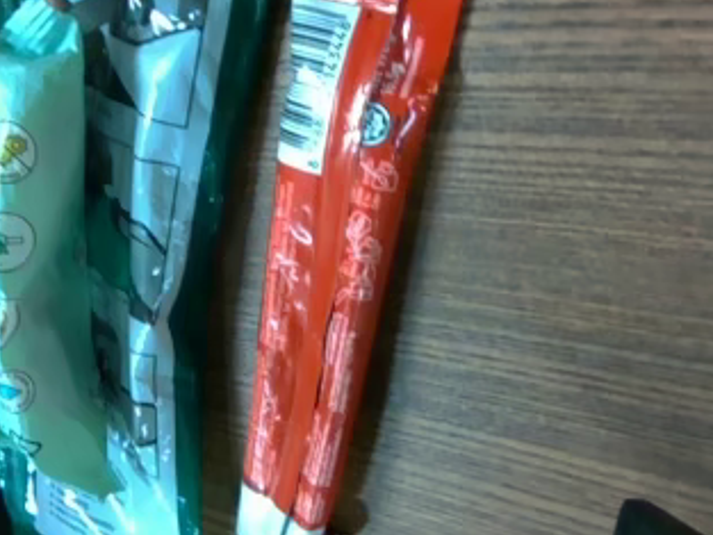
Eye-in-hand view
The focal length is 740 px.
- What is the depth value of the barcode seen at [317, 73] (mm)? Just the number.
= 141
- Is the spot at [702, 244] further away from the camera than the spot at [433, 445]? Write 1 for yes and 0 for no.
= 0
- Is the spot at [99, 481] or the spot at [595, 5] the nearer one?
= spot at [595, 5]
- Let me know the depth of the spot at [500, 328]. I need it in mm. Just the number.
= 151
- If I'm looking through this camera, how far away is the spot at [436, 92] (mm)? Just the number.
= 138
- Could you check if the spot at [267, 278] is closer to the camera than 80 millimetres? Write 1 for yes and 0 for no.
= 0
